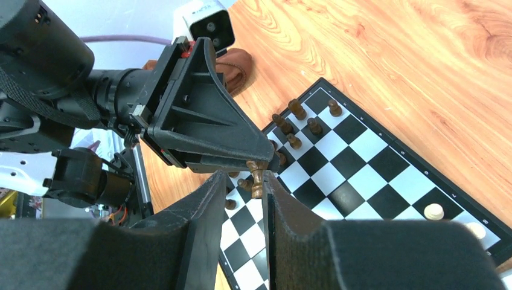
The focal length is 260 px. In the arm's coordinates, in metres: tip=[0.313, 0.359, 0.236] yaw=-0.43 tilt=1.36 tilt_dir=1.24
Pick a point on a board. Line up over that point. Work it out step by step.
Board: at (354, 174)
Spot straight below the gripper: (324, 230)
Gap right in the image ≈ 0.048 m
Gap up in the image ≈ 0.059 m
Image right, in the arm's axes = (cos(yaw), sin(yaw)) = (cos(-0.43), sin(-0.43)) = (0.909, -0.417)
Image up, in the arm's axes = (-sin(yaw), cos(yaw)) = (0.417, 0.909)
Move = gap right × image right + gap up × image up = 0.048 × (0.909, -0.417) + 0.059 × (0.417, 0.909) = (0.068, 0.034) m
Goal = tip + move = (0.313, 0.359) + (0.068, 0.034) = (0.381, 0.393) m
Length of the move = √(0.068² + 0.034²) = 0.076 m
Lined up before the move (within 0.02 m)? 0.076 ≥ 0.02, so no
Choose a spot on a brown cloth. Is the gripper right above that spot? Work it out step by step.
Brown cloth: at (233, 64)
Spot straight below the gripper: (324, 230)
Gap right in the image ≈ -0.113 m
Gap up in the image ≈ 0.276 m
Image right, in the arm's axes = (cos(yaw), sin(yaw)) = (cos(-0.43), sin(-0.43)) = (0.909, -0.417)
Image up, in the arm's axes = (-sin(yaw), cos(yaw)) = (0.417, 0.909)
Move = gap right × image right + gap up × image up = -0.113 × (0.909, -0.417) + 0.276 × (0.417, 0.909) = (0.012, 0.298) m
Goal = tip + move = (0.313, 0.359) + (0.012, 0.298) = (0.325, 0.657) m
Length of the move = √(0.012² + 0.298²) = 0.298 m
Lined up (within 0.02 m)? 0.298 ≥ 0.02, so no
